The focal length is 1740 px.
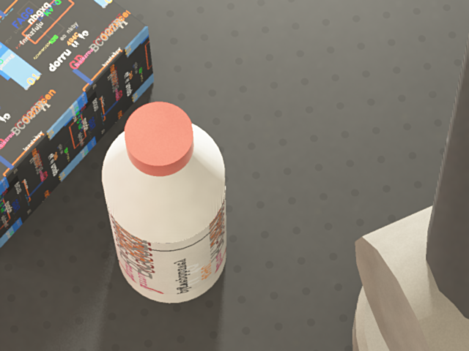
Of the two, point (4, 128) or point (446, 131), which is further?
point (446, 131)

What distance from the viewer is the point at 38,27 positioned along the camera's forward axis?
0.872 metres

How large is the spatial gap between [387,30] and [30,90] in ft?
0.679

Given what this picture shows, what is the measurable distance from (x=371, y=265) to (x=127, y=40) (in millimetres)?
179

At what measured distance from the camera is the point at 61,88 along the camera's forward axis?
0.860 meters

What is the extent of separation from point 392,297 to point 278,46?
21.8 cm

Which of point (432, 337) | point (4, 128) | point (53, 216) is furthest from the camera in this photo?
point (53, 216)

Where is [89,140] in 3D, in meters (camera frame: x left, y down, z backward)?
(0.076, -0.019, -0.910)

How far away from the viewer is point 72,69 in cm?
86.4

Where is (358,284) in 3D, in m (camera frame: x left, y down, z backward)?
(-0.064, 0.056, -0.894)

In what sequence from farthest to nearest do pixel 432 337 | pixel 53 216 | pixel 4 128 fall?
pixel 53 216 > pixel 4 128 > pixel 432 337

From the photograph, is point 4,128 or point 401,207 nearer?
point 4,128

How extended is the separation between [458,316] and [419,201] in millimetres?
174

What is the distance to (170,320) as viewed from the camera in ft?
2.912

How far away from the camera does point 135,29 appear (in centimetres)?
87.1

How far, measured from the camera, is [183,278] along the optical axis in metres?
0.855

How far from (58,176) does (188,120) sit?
0.170 meters

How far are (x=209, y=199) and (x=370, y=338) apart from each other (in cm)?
11.9

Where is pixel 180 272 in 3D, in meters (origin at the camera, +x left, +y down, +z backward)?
(0.026, 0.047, -0.846)

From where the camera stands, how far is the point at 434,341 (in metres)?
0.741

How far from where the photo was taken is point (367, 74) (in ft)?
3.074

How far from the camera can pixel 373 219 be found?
2.976ft
